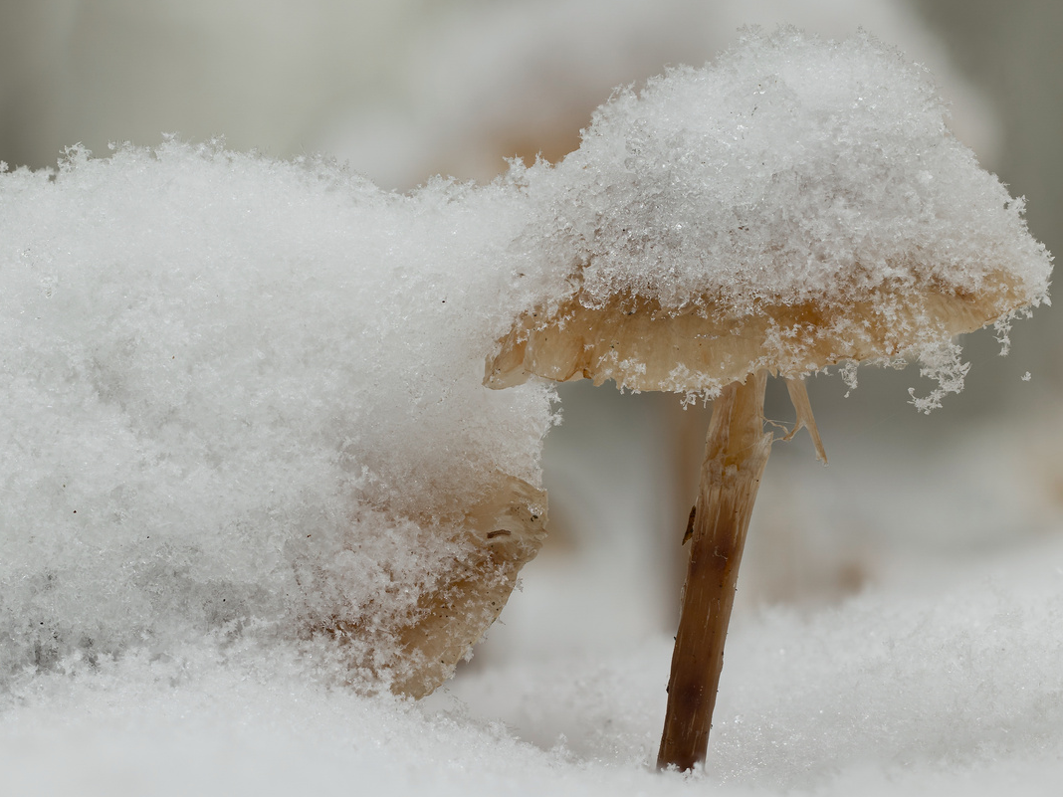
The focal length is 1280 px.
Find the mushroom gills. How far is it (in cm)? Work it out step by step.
Location: (735, 336)
Edges: (488, 360), (1020, 302)
Span in pixels = √((1020 − 488)² + (360 − 302)²) = 535 px
Real span ≈ 3.3 cm
Depth = focal length × real span / span in pixels = 1280 × 3.3 / 535 = 7.9 cm
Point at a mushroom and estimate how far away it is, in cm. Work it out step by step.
Location: (761, 274)
Edges: (659, 763), (872, 42)
Span in pixels = √((872 − 659)² + (763 − 42)²) = 752 px
Real span ≈ 4.8 cm
Depth = focal length × real span / span in pixels = 1280 × 4.8 / 752 = 8.2 cm
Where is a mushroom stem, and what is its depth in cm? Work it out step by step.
Location: (715, 567)
Edges: (677, 766), (747, 376)
Span in pixels = √((747 − 677)² + (766 − 376)²) = 396 px
Real span ≈ 3.1 cm
Depth = focal length × real span / span in pixels = 1280 × 3.1 / 396 = 10.0 cm
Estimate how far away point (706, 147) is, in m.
0.08
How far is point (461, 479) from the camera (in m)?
0.10
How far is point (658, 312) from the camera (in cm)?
8.1
